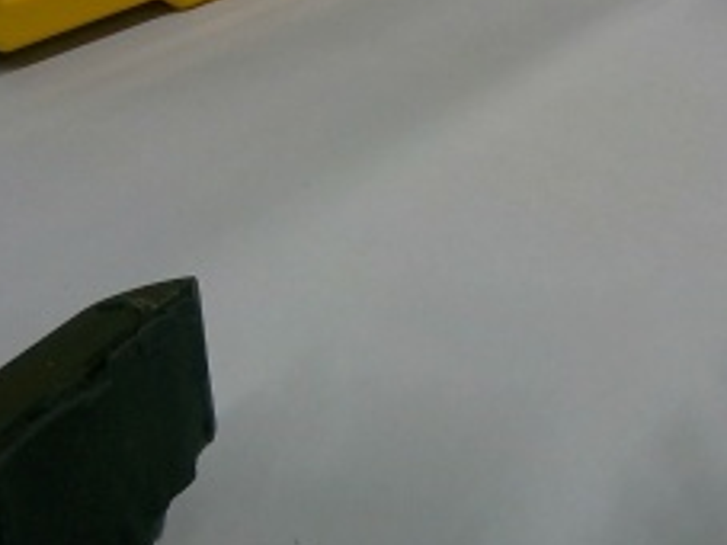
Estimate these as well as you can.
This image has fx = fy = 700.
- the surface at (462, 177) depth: 21.6 centimeters
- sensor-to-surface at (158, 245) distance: 20.1 centimeters
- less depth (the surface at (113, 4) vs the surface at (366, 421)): The surface at (366, 421)
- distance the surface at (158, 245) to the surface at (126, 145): 4.8 centimeters
